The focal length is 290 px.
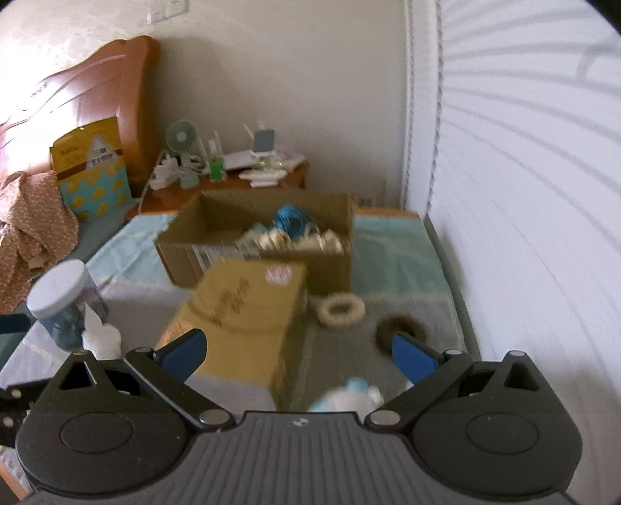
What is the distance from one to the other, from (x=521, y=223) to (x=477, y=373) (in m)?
0.178

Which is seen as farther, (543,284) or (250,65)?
(250,65)

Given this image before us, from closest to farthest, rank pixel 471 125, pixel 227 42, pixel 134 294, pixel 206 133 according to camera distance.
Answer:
1. pixel 471 125
2. pixel 134 294
3. pixel 227 42
4. pixel 206 133

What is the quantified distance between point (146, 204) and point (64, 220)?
0.286m

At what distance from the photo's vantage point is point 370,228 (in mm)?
423

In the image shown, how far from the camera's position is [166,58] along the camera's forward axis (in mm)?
777

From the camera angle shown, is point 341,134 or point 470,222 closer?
point 470,222

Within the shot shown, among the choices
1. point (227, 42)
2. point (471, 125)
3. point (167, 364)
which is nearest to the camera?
point (167, 364)

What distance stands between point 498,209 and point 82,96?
1364mm

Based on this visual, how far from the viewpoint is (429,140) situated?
17.19 inches

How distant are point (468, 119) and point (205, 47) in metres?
0.937

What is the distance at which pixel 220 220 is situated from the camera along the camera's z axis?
42.7 centimetres

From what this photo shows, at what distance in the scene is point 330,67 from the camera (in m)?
0.768

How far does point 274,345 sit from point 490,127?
0.927 ft

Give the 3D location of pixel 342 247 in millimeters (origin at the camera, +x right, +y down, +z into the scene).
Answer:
(43, -21, 313)

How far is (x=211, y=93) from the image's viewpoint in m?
0.858

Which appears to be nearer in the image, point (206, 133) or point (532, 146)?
point (532, 146)

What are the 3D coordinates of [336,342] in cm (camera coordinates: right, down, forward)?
(3.1, 7.0, 26.1)

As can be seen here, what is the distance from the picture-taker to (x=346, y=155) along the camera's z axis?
0.945m

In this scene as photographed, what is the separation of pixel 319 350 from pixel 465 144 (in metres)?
0.293

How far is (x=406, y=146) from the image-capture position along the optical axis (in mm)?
830

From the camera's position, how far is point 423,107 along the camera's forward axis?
59.8 cm

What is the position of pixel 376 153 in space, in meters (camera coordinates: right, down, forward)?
(0.253, -0.389, 0.920)
